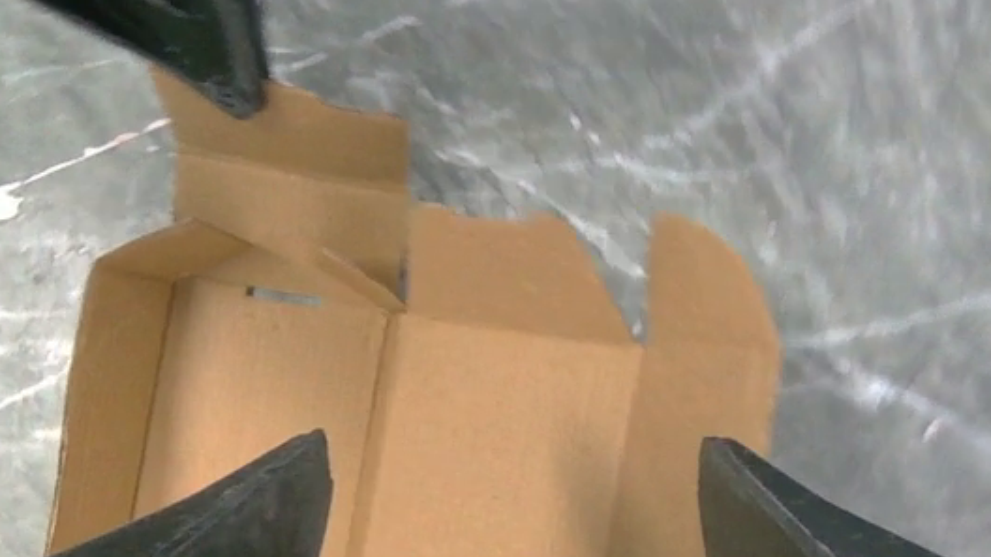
Operator: How much reach is still needed along the approach axis to get level with the box located at x=346, y=312? Round it.
Robot: The box located at x=346, y=312: 0.15 metres.
Operator: My fingers vs the box located at x=346, y=312: how far apart, left to right? Round it.
Robot: My estimate is 0.08 metres to the left.
